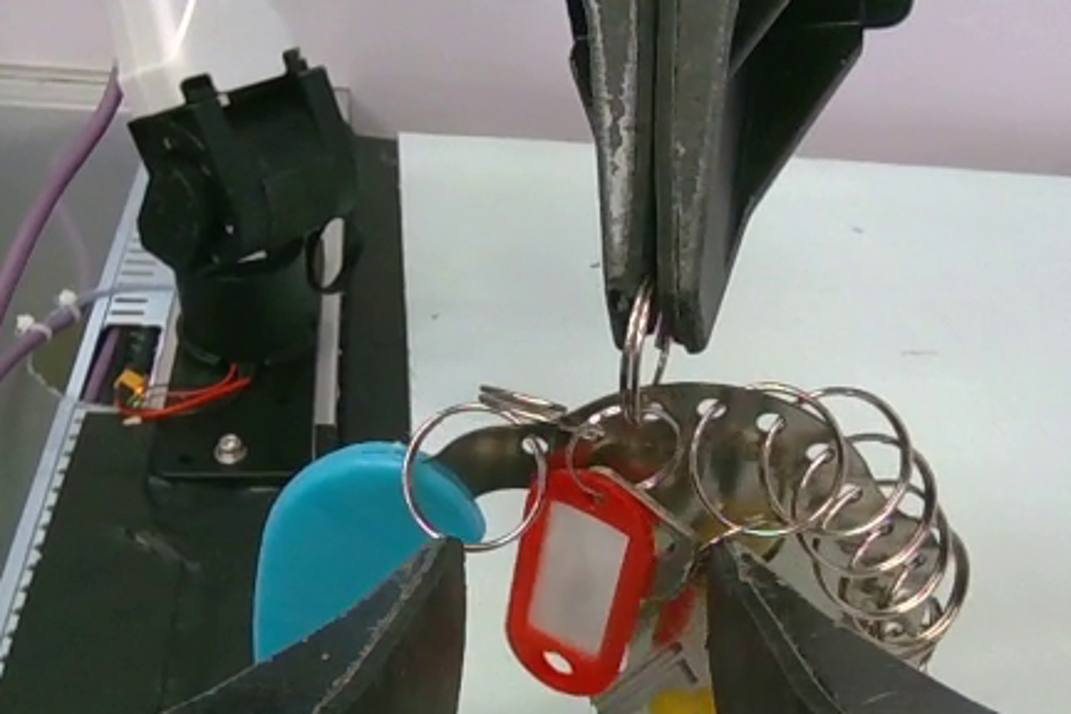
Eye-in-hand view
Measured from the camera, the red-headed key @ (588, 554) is 15.4 cm away.
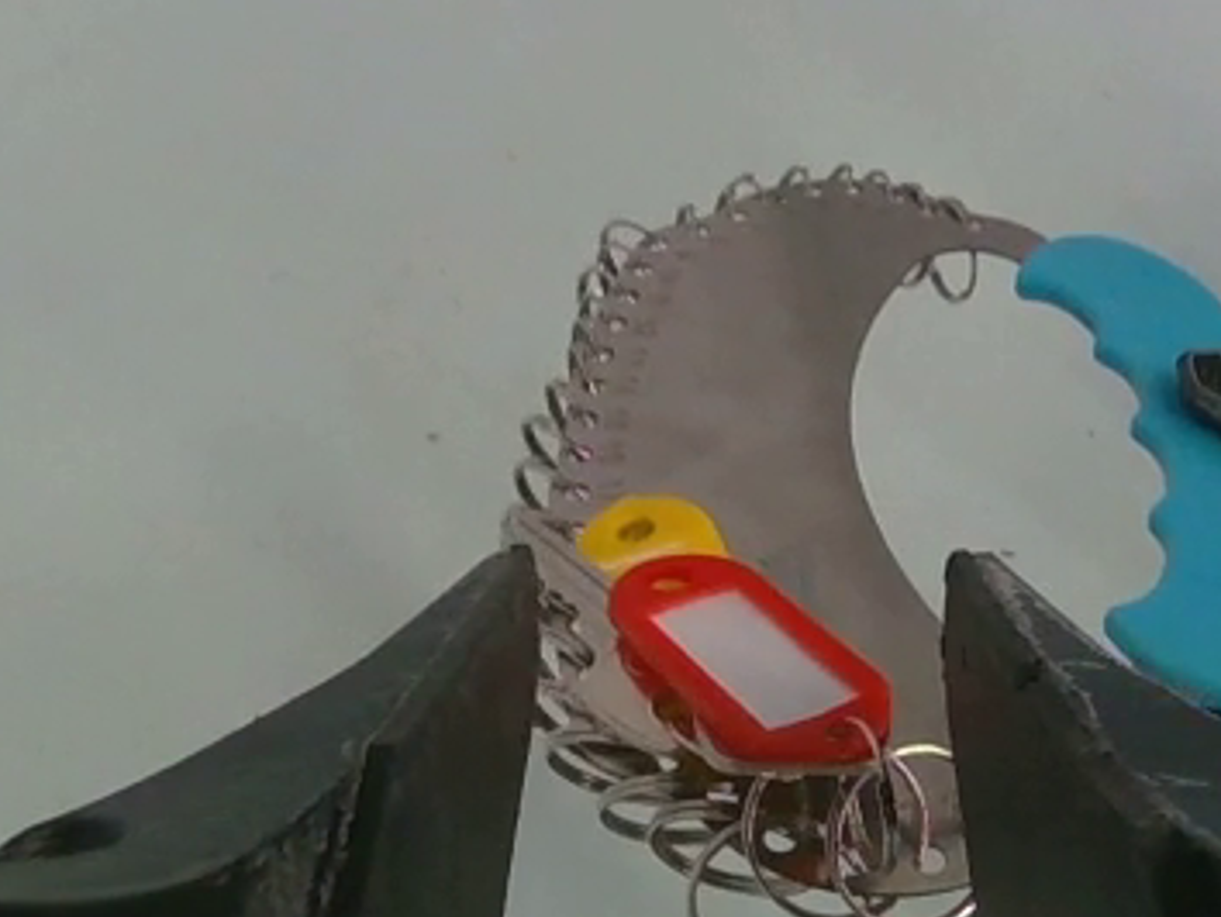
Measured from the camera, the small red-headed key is 16.5 cm away.
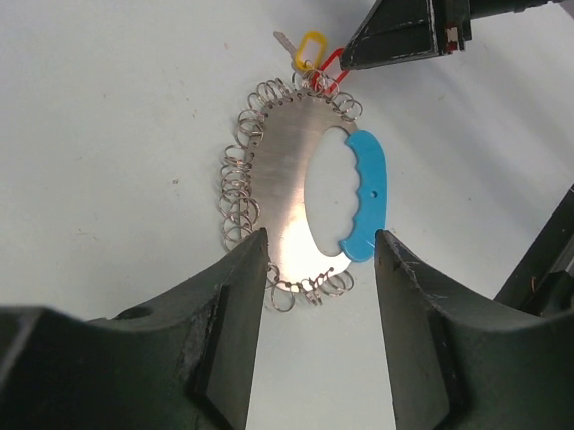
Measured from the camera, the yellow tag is 37.4 cm away.
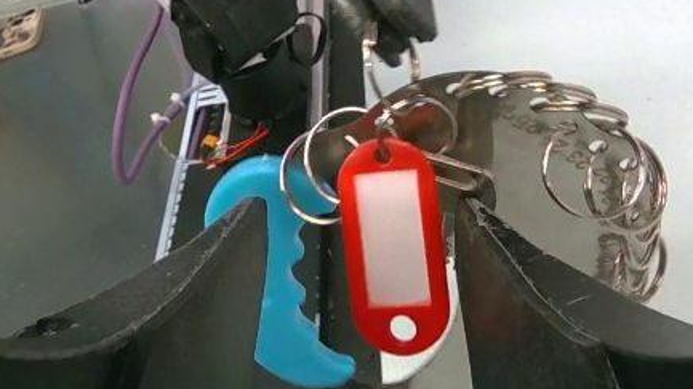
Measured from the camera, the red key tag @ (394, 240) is 13.7 cm away.
